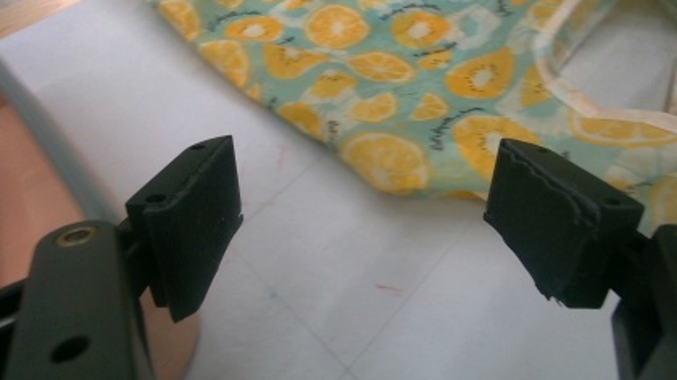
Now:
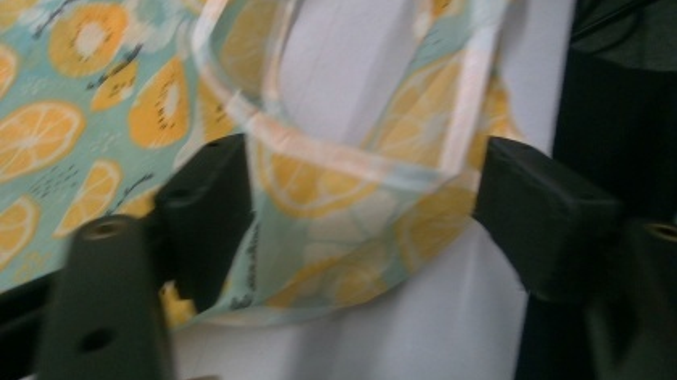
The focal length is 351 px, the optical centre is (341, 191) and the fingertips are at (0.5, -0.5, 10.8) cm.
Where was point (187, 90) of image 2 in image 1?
[513, 72]
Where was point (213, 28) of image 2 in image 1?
[552, 39]
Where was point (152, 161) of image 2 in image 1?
[471, 104]
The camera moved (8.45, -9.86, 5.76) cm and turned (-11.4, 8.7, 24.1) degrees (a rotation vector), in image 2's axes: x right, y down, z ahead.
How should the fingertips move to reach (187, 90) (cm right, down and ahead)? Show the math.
Same point in image 1: (513, 72)
Lens distortion: small
With the camera's turn undone = (513, 72) rotated by (11.4, -8.7, -24.1) degrees = (387, -57)
Shift in x = 387 - 187 = 200 px
Pixels from centre = 387 - 341 = 46 px
Depth = (focal length * move right - pixels from centre * move ahead) / shift = (351 * 8.45 - 46 * 5.76) / 200 = (2965.95 - 264.96) / 200 = 2700.99 / 200 = 13.5 cm
Right of the camera = (x - centre x) * depth / focal length = (187 - 341) * 13.5 / 351 = -5.9 cm
Down from the camera = (y - centre y) * depth / focal length = (90 - 191) * 13.5 / 351 = -3.9 cm
Offset = (right, down, depth) - fingertips = (-5.9, -3.9, 13.5) - (0.5, -0.5, 10.8) = (-6.4, -3.4, 2.7) cm
Between the fingers? no
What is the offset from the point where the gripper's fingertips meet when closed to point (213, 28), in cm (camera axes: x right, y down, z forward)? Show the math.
Same point in image 1: (552, 39)
Lens distortion: small
With the camera's turn undone = (552, 39) rotated by (11.4, -8.7, -24.1) degrees = (411, -109)
Shift in x = 411 - 213 = 198 px
Pixels from centre = 411 - 341 = 70 px
Depth = (focal length * move right - pixels from centre * move ahead) / shift = (351 * 8.45 - 70 * 5.76) / 198 = (2965.95 - 403.2) / 198 = 2562.75 / 198 = 12.9 cm
Right of the camera = (x - centre x) * depth / focal length = (213 - 341) * 12.9 / 351 = -4.7 cm
Down from the camera = (y - centre y) * depth / focal length = (28 - 191) * 12.9 / 351 = -6.0 cm
Offset = (right, down, depth) - fingertips = (-4.7, -6.0, 12.9) - (0.5, -0.5, 10.8) = (-5.2, -5.5, 2.1) cm
Between the fingers? no
